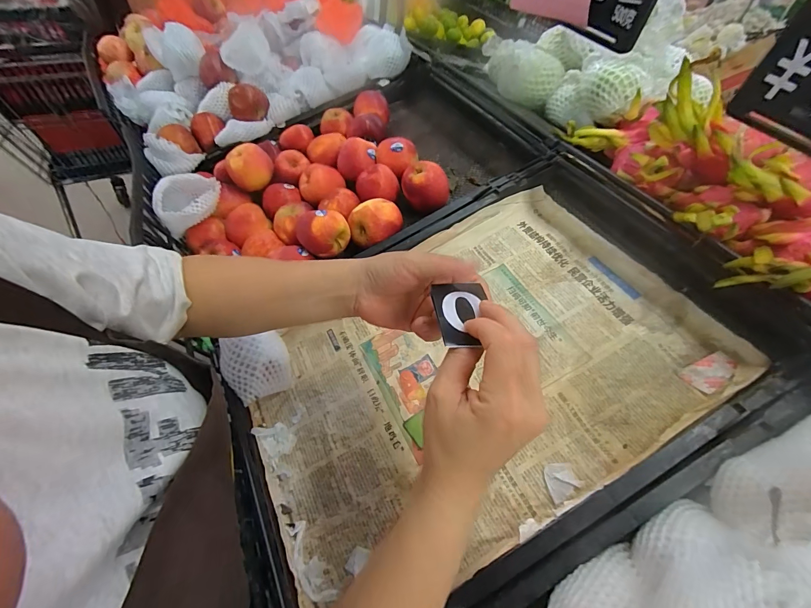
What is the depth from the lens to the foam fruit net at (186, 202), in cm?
56.6
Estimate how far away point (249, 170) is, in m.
0.591
